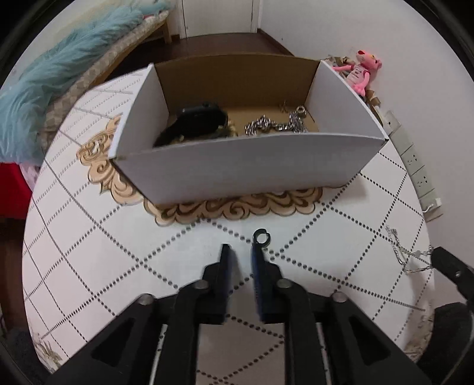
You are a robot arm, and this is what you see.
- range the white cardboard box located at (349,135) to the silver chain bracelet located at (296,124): 10.2 cm
